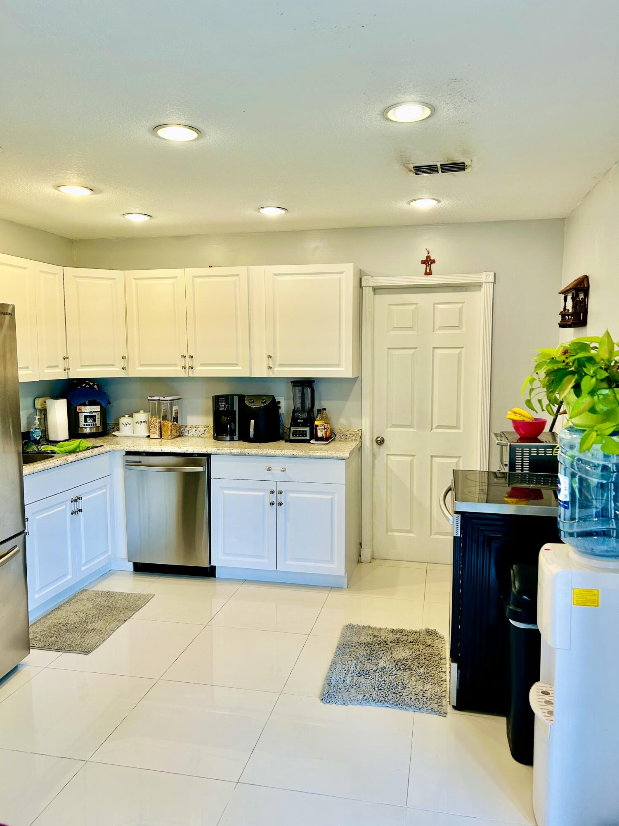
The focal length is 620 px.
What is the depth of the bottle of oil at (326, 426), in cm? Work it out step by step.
Endpoints: (325, 407), (328, 440)
Physical span ≈ 24.1 cm
Span in the image = √((328 - 325)² + (440 - 407)²) = 33 px
Distance from the camera = focal length · physical span / span in the image = 620 · 24.1 / 33 = 452.8 cm
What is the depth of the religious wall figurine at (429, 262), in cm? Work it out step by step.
Endpoints: (426, 249), (429, 275)
Physical span ≈ 18.8 cm
Span in the image = √((429 - 426)² + (275 - 249)²) = 26 px
Distance from the camera = focal length · physical span / span in the image = 620 · 18.8 / 26 = 448.3 cm
